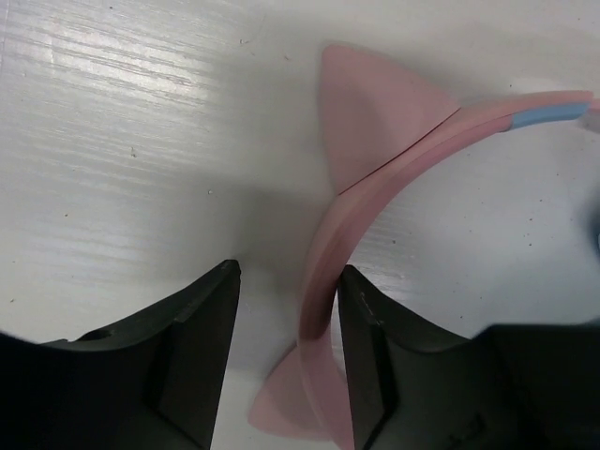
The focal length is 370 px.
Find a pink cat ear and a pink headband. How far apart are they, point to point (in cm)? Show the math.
Pink cat ear: at (380, 107), depth ≈ 13.1 cm
Pink headband: at (390, 124), depth ≈ 13.3 cm
Offset in the image plane ≈ 0.7 cm
Depth offset = 13.3 − 13.1 = 0.2 cm
Distance = √(offset in the image plane² + depth offset²) = √(0.7² + 0.2²) = 0.7 cm
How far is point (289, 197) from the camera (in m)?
0.142
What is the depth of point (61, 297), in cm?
14.3
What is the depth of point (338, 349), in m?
0.168
